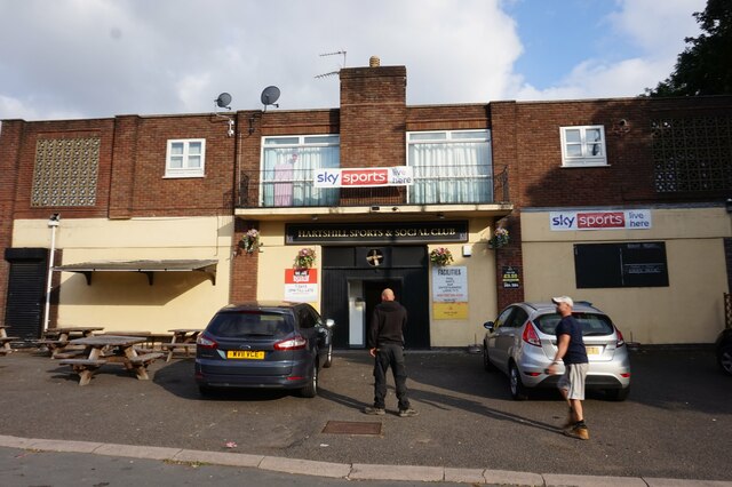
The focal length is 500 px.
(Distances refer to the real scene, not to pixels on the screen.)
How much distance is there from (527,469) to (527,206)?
1000 cm

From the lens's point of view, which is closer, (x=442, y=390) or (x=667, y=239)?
(x=442, y=390)

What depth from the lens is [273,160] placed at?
48.6 ft

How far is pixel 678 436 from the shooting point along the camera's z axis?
5.91m

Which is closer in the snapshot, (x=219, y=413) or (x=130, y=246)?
(x=219, y=413)

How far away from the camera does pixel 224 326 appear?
7.50 m

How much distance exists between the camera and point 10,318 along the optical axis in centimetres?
1441

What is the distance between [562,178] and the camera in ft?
45.6

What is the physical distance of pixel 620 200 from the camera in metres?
13.8

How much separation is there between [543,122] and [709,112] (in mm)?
4576

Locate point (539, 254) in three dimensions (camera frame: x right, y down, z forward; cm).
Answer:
(477, 30, 1371)

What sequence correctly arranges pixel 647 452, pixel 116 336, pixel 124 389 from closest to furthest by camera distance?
pixel 647 452
pixel 124 389
pixel 116 336

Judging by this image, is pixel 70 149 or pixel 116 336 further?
pixel 70 149

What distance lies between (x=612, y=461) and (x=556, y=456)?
0.54 meters

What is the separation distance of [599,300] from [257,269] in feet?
31.0

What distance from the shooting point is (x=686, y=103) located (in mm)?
14055

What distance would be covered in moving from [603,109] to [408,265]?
7120mm

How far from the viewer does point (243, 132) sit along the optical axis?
1475cm

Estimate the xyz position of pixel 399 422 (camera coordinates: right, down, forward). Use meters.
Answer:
(0.44, 2.34, 6.51)

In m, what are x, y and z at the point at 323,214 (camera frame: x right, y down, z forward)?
(-1.15, -0.78, 13.35)

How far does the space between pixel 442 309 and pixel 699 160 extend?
825 centimetres

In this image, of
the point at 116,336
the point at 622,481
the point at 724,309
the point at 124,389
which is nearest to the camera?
the point at 622,481

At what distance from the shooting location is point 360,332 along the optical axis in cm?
1403
